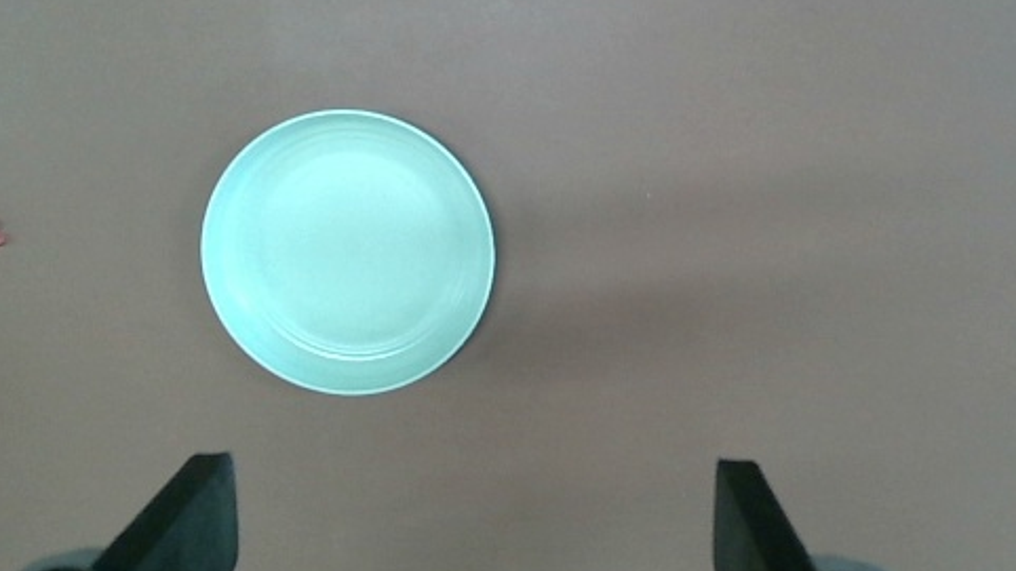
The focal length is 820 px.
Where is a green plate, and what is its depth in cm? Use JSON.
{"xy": [346, 253], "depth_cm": 57.4}
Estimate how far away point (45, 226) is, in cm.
57.5
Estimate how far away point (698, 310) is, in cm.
57.9
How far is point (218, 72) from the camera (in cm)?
56.1
